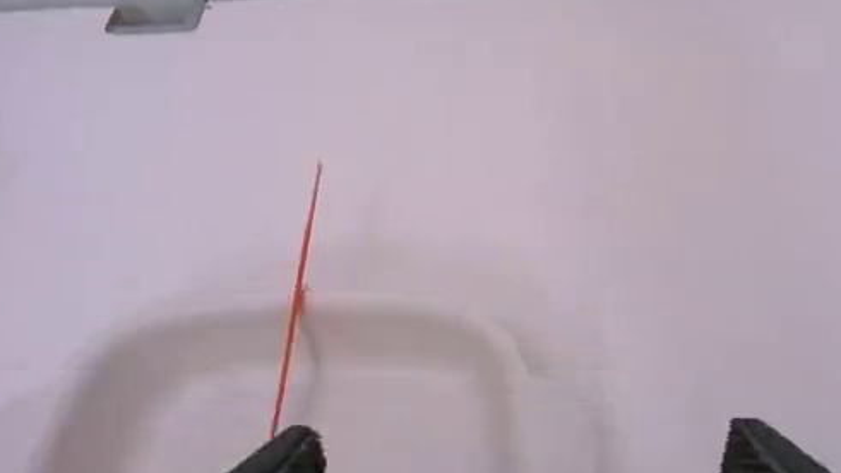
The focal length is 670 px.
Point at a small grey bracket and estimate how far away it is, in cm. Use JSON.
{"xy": [131, 17], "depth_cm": 46.7}
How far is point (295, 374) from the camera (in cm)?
30.7
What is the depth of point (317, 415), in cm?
29.6
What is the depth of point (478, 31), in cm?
44.5
